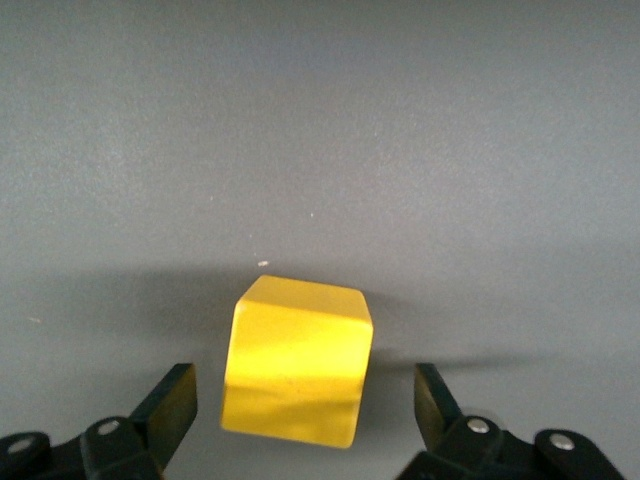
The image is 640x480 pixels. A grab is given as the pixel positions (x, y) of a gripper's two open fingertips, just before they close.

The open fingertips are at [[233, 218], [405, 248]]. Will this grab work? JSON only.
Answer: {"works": false, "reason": "misses"}

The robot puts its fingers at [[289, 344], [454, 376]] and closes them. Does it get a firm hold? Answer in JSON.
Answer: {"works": false, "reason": "finger_hits_object"}

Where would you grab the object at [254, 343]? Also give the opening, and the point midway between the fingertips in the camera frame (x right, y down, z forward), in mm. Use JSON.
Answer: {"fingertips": [[216, 332], [384, 359]], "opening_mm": 72, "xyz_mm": [-9, 44, 163]}

